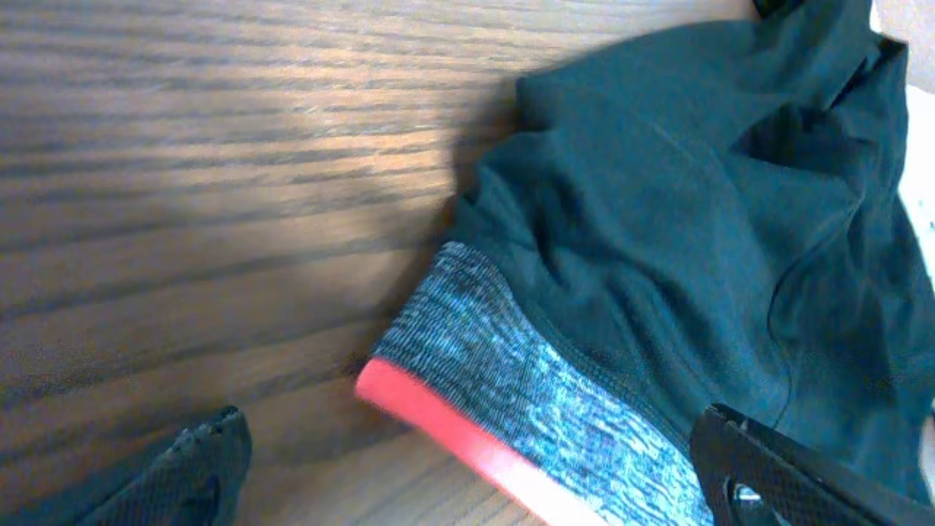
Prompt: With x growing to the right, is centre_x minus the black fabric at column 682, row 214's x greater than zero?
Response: no

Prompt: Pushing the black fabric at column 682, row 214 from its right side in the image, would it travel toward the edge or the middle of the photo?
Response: the middle

